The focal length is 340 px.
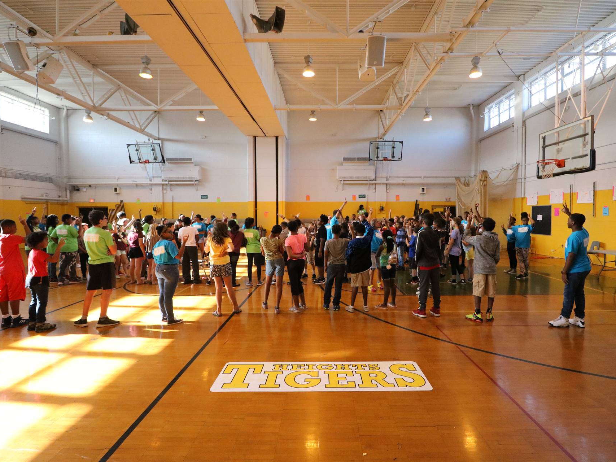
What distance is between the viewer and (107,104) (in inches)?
678

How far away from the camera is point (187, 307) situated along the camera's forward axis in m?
6.30

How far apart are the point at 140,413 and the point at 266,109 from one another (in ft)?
31.6

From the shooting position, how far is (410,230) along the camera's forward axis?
28.7ft

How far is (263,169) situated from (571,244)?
486 inches

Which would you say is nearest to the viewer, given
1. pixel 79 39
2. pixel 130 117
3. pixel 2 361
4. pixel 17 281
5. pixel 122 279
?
pixel 2 361

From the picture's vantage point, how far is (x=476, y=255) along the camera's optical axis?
5076 mm

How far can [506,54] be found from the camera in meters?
8.92

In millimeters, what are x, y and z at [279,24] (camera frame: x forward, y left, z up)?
(6204, 510, 3806)

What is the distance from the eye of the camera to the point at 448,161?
55.7 ft

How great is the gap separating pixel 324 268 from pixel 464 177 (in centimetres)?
1213

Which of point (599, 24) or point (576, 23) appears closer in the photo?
point (576, 23)

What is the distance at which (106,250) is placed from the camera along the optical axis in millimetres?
5089

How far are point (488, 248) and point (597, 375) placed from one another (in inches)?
78.3

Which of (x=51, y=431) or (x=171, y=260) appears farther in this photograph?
(x=171, y=260)

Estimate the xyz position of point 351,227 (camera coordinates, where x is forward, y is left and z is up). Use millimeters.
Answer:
(6217, -822, 57)

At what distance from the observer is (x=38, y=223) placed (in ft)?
27.1

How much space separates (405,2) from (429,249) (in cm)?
494

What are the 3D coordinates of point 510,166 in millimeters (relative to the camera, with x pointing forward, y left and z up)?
(14031, -8704, 2749)

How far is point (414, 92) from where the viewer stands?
10151 mm

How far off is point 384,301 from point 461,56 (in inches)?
331

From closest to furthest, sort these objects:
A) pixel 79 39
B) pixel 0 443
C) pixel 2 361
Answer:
pixel 0 443
pixel 2 361
pixel 79 39

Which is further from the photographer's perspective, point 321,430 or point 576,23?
point 576,23
